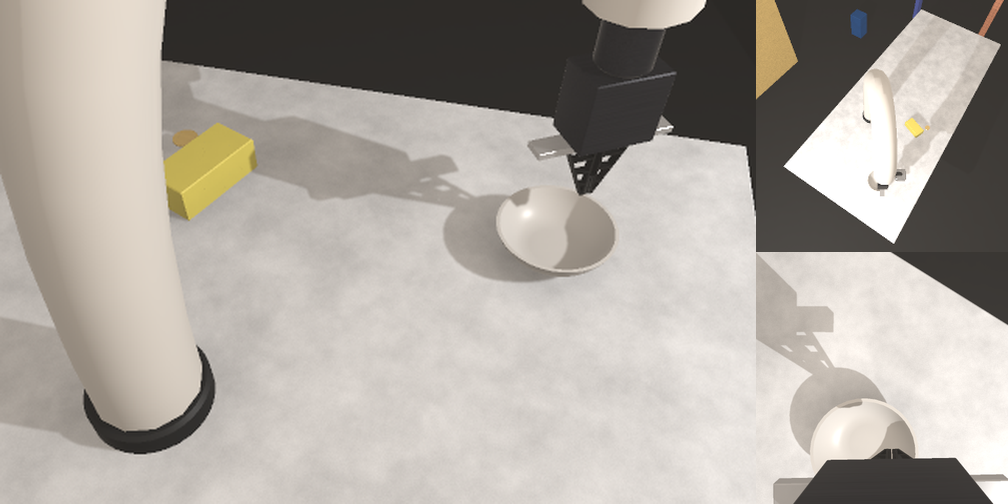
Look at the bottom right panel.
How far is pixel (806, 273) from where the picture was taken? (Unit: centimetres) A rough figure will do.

21 centimetres.

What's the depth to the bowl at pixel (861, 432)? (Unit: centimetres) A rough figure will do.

20 centimetres.

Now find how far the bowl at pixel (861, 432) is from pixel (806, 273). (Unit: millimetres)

Around 182 millimetres, point to point.

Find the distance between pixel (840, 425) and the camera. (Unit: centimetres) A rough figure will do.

20 centimetres or so.

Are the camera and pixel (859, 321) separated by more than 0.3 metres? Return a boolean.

False

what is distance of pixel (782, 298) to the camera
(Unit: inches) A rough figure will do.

Roughly 8 inches from the viewpoint.

